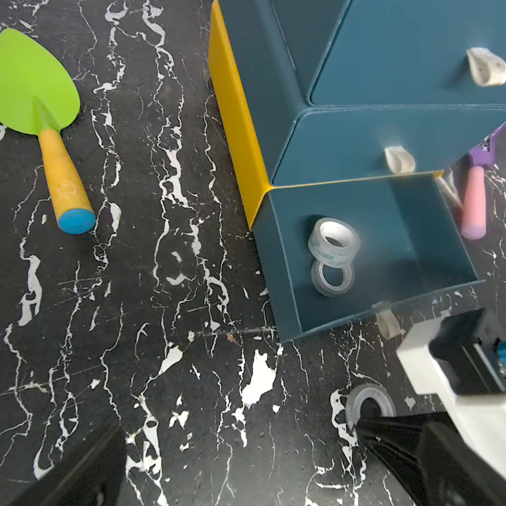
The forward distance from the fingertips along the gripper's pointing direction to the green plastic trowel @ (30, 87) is 26.6 centimetres.
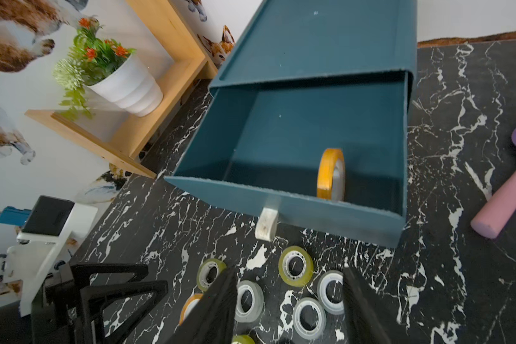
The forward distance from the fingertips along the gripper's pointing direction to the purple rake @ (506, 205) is 14.0 centimetres.
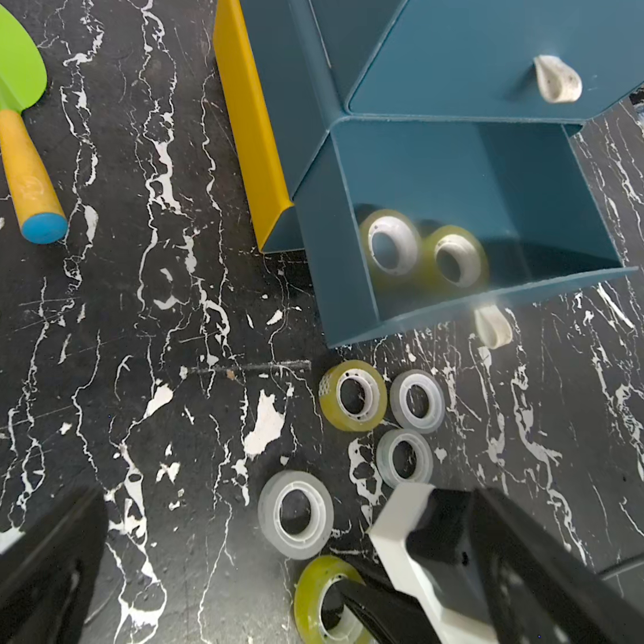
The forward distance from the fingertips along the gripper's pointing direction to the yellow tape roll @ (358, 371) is 17.2 centimetres.
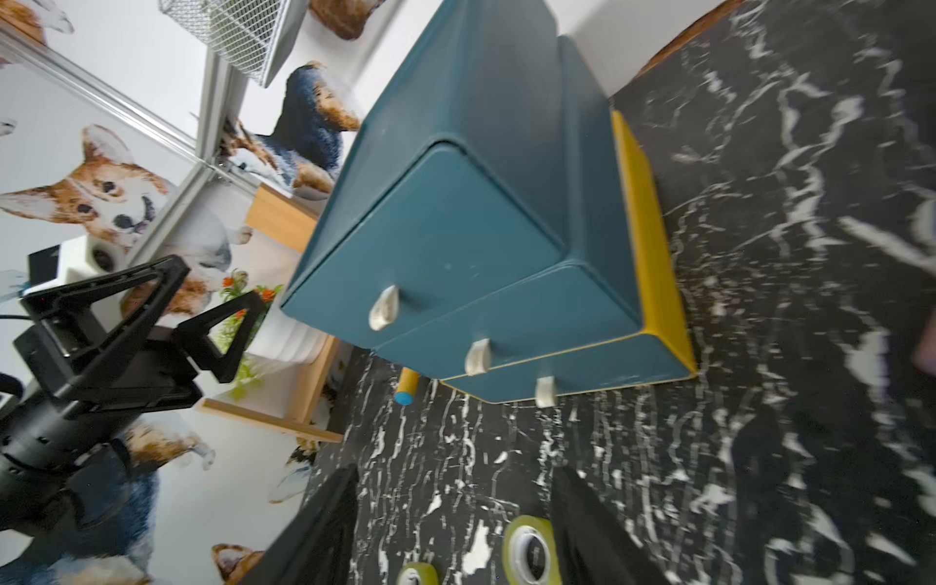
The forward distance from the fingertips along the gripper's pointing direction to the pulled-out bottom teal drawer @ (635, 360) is 10.7 centimetres.
